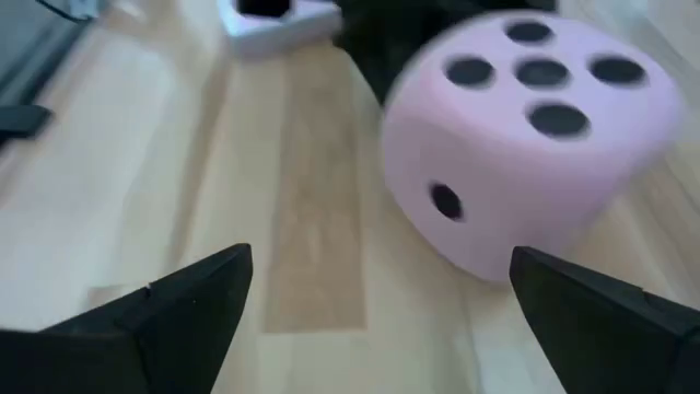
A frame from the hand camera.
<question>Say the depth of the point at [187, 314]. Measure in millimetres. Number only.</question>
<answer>73</answer>
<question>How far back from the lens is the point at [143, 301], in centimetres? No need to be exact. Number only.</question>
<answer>7</answer>
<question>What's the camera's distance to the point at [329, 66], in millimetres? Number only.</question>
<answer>258</answer>
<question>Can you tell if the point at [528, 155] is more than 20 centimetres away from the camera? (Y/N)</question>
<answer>N</answer>
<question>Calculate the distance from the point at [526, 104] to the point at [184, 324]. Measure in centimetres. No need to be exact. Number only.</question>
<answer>10</answer>
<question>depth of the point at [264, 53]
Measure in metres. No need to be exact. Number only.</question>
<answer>0.27</answer>
